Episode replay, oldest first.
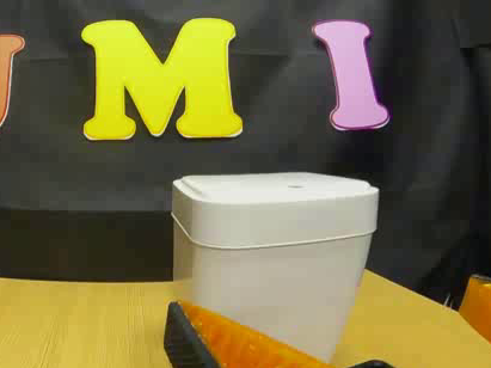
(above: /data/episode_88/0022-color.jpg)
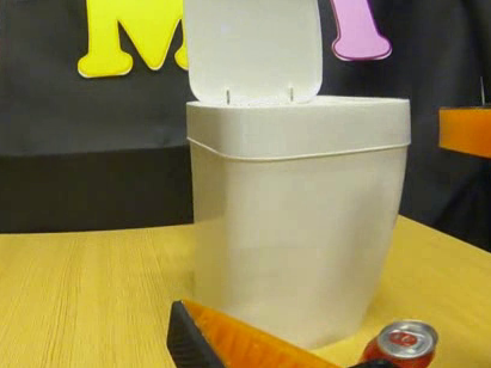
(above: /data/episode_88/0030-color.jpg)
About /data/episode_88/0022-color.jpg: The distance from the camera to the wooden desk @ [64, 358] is 416 mm.
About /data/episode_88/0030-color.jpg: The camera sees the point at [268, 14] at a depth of 438 mm.
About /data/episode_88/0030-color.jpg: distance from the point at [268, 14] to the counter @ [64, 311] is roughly 482 mm
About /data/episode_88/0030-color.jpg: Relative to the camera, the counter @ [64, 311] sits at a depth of 402 mm.
